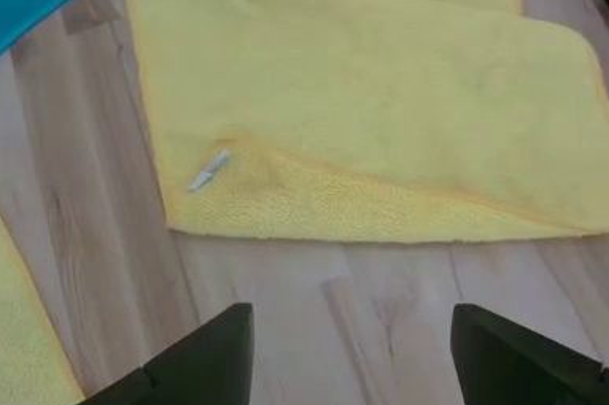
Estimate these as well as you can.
In the left-right direction, how far is the folded yellow towel located at (382,104) from the fingers? A rough figure will do. Write numbers in words.
Four centimetres right.
How far does the folded yellow towel located at (382,104) lie from the point of view of this shot? A rough figure will do. Write numbers in words.
Thirty-four centimetres.
up or down in the cam view to aim at the folded yellow towel located at (382,104)
Up.
